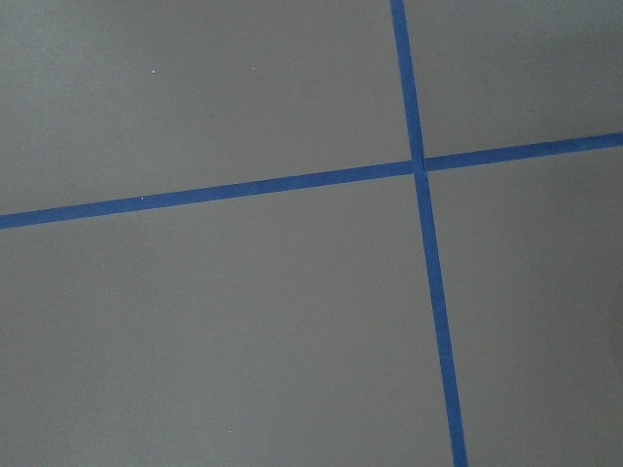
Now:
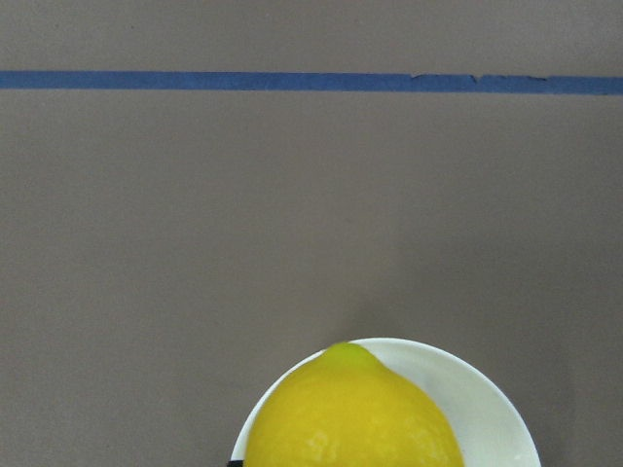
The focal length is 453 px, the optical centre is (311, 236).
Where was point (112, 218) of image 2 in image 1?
[543, 252]
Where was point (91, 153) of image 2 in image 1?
[519, 208]
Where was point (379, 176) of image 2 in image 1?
out of view
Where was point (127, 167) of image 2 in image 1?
[547, 215]
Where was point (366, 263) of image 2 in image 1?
out of view
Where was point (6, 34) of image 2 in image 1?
[436, 129]
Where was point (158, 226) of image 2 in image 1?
[577, 253]
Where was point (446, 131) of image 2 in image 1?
out of view
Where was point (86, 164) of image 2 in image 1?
[517, 217]
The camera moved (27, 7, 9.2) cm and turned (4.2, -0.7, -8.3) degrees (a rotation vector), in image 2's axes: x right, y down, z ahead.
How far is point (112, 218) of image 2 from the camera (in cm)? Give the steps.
Match in image 1: (543, 252)
Lens distortion: small
Without the rotation = (543, 252) rotated by (-4.2, 0.7, 8.3) degrees = (545, 320)
Disparity in x = 545 - 112 = 433 px
Pixels from centre = 545 - 311 = 234 px
Depth = (focal length * move right - pixels from centre * move ahead) / disparity = (453 * 27 - 234 * 9.2) / 433 = (12231 - 2152.8) / 433 = 10078.2 / 433 = 23.3 cm
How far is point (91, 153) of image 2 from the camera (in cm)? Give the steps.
Match in image 1: (519, 208)
Lens distortion: small
Without the rotation = (519, 208) rotated by (-4.2, 0.7, 8.3) degrees = (525, 272)
Disparity in x = 525 - 91 = 434 px
Pixels from centre = 525 - 311 = 214 px
Depth = (focal length * move right - pixels from centre * move ahead) / disparity = (453 * 27 - 214 * 9.2) / 434 = (12231 - 1968.8) / 434 = 10262.2 / 434 = 23.6 cm
